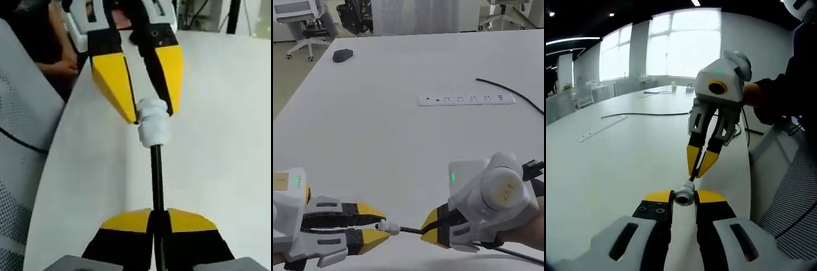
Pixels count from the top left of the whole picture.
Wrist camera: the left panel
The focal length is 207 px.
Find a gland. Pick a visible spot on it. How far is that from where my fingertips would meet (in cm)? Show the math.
Where the fingertips would meet: at (155, 204), depth ≈ 12.5 cm
Gland: at (152, 123), depth ≈ 12.5 cm
Forward = object depth − fingertip depth = 12.5 − 12.5 = 0.0 cm
Right of the fingertips ≈ -0.2 cm
Down from the fingertips ≈ -5.4 cm
Distance = √(forward² + right² + down²) = √(0.0² + (-0.2)² + (-5.4)²) = 5.4 cm
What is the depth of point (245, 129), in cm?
26.3
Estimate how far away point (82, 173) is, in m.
0.21
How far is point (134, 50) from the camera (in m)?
0.42
